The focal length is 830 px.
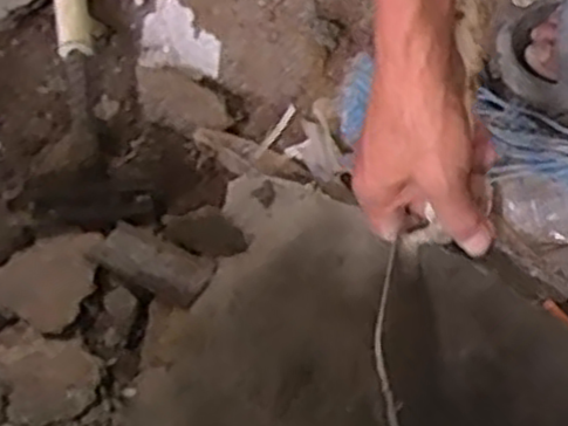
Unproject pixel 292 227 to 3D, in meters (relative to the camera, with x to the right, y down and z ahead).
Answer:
(0.011, 0.012, 0.715)

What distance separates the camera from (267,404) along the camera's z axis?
674mm

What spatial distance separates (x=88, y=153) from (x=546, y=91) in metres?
0.403

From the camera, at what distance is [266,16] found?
818 mm

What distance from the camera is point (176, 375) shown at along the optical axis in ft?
2.308

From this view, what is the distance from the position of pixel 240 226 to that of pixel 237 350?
10.3 cm

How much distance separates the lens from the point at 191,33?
854 millimetres

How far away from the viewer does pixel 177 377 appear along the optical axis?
703 mm

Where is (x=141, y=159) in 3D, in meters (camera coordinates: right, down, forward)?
(-0.120, -0.048, 0.819)

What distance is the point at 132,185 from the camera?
2.521 ft

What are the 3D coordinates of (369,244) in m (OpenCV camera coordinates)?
(0.073, 0.026, 0.701)

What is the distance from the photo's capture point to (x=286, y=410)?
669 millimetres

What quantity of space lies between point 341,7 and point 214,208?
0.726 feet

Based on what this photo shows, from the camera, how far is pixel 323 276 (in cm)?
69.7

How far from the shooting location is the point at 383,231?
0.537 metres
